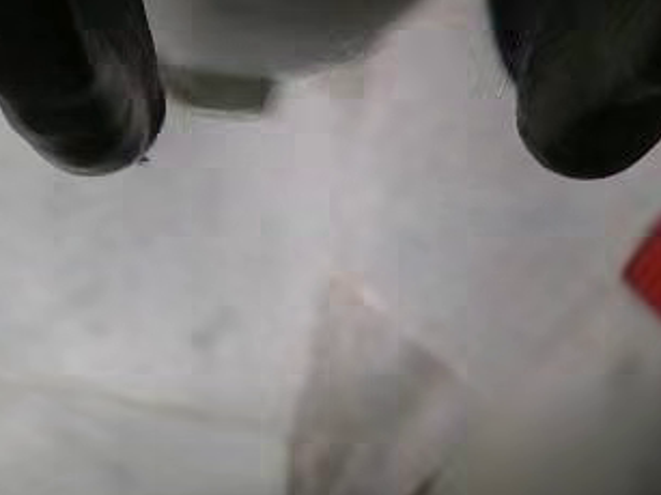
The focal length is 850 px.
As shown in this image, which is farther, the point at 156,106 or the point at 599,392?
the point at 599,392

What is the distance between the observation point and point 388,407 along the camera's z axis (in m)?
0.669

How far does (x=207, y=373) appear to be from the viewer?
0.641 metres

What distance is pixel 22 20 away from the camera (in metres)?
0.063

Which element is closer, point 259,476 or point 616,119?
point 616,119

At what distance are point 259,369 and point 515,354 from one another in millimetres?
204

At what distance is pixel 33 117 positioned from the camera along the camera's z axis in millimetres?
77

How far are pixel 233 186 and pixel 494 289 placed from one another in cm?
21.8

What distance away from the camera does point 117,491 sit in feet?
2.107

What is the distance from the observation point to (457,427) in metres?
0.683

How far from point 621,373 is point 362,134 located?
29.4cm

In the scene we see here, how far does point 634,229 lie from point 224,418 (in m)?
0.355

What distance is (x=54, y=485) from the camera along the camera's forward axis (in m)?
0.634

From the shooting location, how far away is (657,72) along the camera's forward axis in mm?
73

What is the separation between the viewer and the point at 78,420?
63.0 centimetres

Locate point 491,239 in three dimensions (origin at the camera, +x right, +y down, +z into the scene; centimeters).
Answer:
(12.6, -0.6, 66.3)

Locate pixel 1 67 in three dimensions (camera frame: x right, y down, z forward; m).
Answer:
(-0.027, -0.015, 0.068)

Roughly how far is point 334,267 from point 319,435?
0.428ft

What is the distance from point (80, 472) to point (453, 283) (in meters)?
0.312

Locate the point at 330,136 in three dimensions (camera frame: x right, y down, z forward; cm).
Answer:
(0.0, -8.3, 63.2)

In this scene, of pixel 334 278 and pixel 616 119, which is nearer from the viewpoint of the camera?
pixel 616 119
